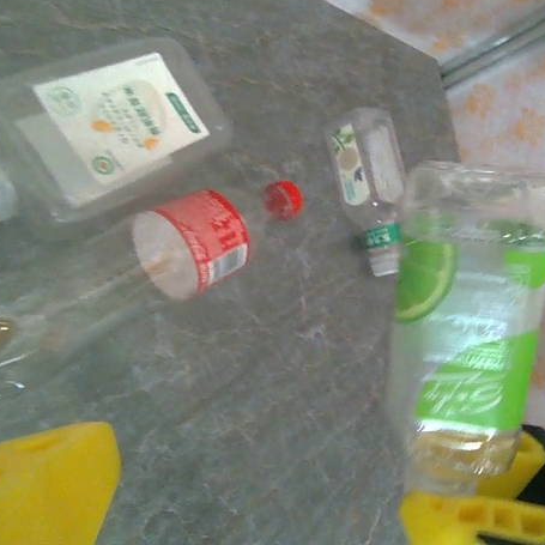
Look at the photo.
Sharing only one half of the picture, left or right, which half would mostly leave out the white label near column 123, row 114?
right
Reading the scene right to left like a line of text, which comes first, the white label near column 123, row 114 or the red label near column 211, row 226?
the red label
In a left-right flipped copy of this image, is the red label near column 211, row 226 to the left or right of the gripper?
right
